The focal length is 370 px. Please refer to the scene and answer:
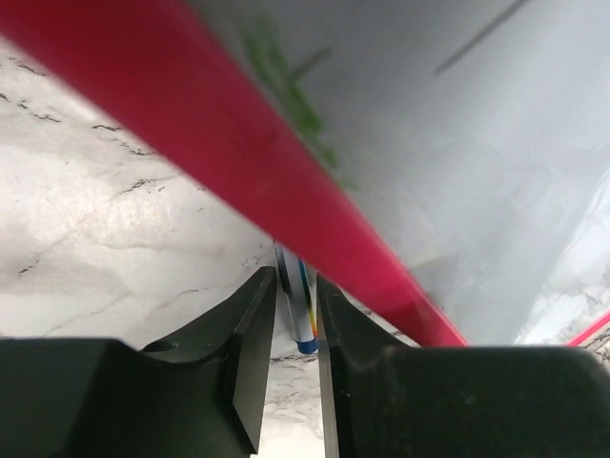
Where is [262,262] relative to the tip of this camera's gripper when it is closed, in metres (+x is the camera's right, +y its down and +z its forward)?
(-0.012, -0.007, 0.000)

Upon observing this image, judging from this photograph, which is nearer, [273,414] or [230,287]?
[230,287]

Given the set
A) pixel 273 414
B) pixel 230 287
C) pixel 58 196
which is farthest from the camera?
pixel 273 414

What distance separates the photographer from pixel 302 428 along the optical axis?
183 millimetres

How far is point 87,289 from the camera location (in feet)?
0.461

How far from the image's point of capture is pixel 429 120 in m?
0.142

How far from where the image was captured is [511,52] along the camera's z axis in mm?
139

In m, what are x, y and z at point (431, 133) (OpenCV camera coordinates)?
(0.048, -0.039, 0.144)

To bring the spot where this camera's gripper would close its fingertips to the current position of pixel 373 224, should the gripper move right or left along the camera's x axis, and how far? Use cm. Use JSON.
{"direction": "right", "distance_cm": 3.3}

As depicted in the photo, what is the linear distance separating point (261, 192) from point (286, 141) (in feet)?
0.067

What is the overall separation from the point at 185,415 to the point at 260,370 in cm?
5.4

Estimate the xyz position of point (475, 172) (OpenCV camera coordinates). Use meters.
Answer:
(0.069, -0.025, 0.152)

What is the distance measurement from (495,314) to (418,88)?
11.4 centimetres

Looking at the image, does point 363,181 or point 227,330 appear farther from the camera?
point 363,181

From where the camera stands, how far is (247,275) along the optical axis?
0.150 m

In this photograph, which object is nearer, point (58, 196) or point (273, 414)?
point (58, 196)

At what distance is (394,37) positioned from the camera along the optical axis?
0.130m

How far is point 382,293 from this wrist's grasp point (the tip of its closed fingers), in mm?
41

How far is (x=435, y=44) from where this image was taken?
133 millimetres

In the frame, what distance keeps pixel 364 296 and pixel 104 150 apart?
11.4cm

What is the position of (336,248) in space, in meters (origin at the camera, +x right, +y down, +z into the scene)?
(0.012, 0.006, 0.150)

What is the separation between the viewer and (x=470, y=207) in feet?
0.517

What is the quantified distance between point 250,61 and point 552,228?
14.9cm

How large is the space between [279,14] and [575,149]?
133mm

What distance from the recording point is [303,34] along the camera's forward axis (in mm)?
123

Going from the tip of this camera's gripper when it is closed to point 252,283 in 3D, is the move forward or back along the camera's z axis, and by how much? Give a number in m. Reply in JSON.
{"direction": "back", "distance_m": 0.028}

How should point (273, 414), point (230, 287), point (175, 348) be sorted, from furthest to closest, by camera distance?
point (273, 414), point (230, 287), point (175, 348)
